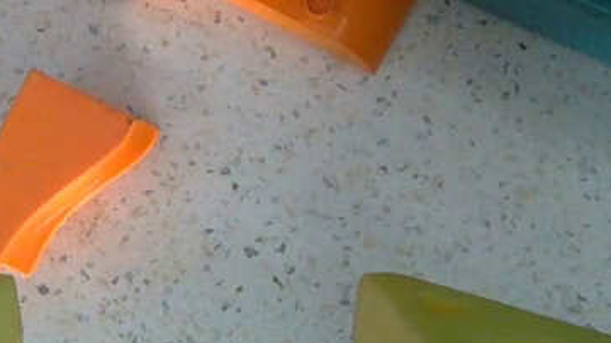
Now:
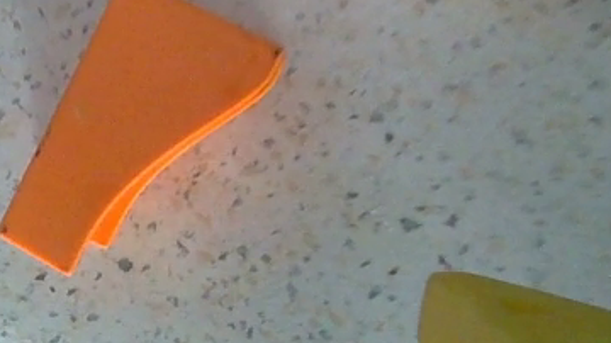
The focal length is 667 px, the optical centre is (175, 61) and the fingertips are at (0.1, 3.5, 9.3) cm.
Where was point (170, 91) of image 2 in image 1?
[59, 151]
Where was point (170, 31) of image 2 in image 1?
[60, 109]
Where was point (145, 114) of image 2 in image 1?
[42, 168]
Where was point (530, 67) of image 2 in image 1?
[335, 130]
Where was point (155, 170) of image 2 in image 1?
[52, 209]
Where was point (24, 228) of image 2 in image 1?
out of view
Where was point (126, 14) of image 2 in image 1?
[31, 97]
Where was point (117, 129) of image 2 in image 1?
[23, 179]
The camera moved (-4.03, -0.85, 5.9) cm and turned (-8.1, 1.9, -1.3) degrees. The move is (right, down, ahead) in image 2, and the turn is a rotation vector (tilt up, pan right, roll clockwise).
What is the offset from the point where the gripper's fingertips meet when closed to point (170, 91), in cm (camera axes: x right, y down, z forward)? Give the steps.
In image 1: (59, 151)
Lens distortion: small
Without the rotation = (59, 151) rotated by (8.1, -1.9, 1.3) degrees = (36, 54)
Parallax in x = 36 - 170 = -134 px
Pixels from centre = 36 - 175 = -139 px
Depth = (focal length · move right - pixels from centre · move ahead) / parallax = (667 · (-4.03) - (-139) · 5.9) / (-134) = (-2688.01 - (-820.1)) / (-134) = -1867.91 / (-134) = 13.9 cm
Right of the camera = (x - centre x) · depth / focal length = (170 - 175) · 13.9 / 667 = -0.1 cm
Down from the camera = (y - centre y) · depth / focal length = (91 - 61) · 13.9 / 667 = 0.6 cm
From the fingertips = (right, down, depth) - fingertips = (-0.1, 0.6, 13.9) - (0.1, 3.5, 9.3) = (-0.2, -2.9, 4.6) cm
Would the fingertips close on that exact spot? no
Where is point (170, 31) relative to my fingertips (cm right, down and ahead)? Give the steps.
In image 1: (60, 109)
Lens distortion: small
Without the rotation = (60, 109) rotated by (8.1, -1.9, 1.3) degrees = (37, 12)
Parallax in x = 37 - 170 = -133 px
Pixels from centre = 37 - 175 = -138 px
Depth = (focal length · move right - pixels from centre · move ahead) / parallax = (667 · (-4.03) - (-138) · 5.9) / (-133) = (-2688.01 - (-814.2)) / (-133) = -1873.81 / (-133) = 14.1 cm
Right of the camera = (x - centre x) · depth / focal length = (170 - 175) · 14.1 / 667 = -0.1 cm
Down from the camera = (y - centre y) · depth / focal length = (31 - 61) · 14.1 / 667 = -0.6 cm
From the fingertips = (right, down, depth) - fingertips = (-0.1, -0.6, 14.1) - (0.1, 3.5, 9.3) = (-0.2, -4.1, 4.8) cm
Would the fingertips close on that exact spot? no
